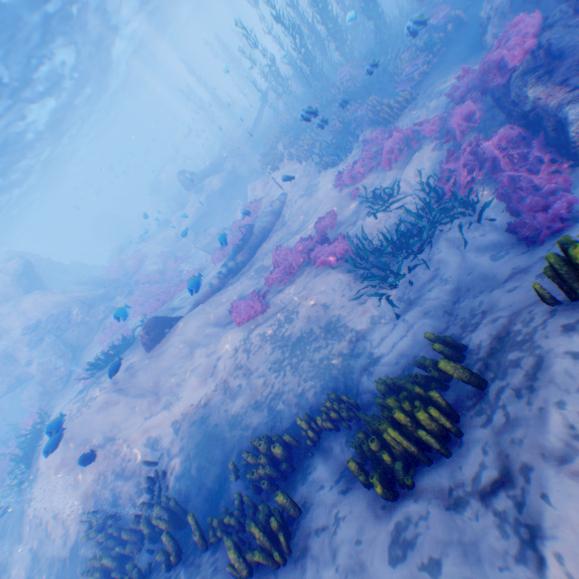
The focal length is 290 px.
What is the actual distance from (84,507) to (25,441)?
666 cm

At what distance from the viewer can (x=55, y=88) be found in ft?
67.8

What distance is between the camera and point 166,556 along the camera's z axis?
5590 mm

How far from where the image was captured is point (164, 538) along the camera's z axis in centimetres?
566

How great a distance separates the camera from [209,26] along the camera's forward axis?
3009 inches

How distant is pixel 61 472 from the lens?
30.7 feet

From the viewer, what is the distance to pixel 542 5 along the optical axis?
8219mm

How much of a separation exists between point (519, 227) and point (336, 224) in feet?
20.1

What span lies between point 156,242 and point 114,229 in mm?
21311

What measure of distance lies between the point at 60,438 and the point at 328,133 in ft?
57.8

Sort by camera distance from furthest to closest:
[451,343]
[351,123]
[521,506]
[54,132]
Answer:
[54,132]
[351,123]
[451,343]
[521,506]

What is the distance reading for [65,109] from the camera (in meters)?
25.5

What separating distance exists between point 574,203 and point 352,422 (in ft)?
19.0

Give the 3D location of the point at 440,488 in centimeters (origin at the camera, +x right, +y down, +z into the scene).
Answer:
(177, 233, 340)

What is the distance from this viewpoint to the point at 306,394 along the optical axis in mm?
7285

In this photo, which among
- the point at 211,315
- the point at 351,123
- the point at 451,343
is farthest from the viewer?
the point at 351,123

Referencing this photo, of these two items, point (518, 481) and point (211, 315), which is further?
point (211, 315)

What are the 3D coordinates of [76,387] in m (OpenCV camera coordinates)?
(-12.03, 5.54, 16.34)

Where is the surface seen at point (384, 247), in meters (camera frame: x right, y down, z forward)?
(2.64, -1.17, 8.08)

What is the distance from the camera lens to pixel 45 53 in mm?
16297

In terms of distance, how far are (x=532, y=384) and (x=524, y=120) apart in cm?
684

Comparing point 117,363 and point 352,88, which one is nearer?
point 117,363

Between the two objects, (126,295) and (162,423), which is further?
(126,295)
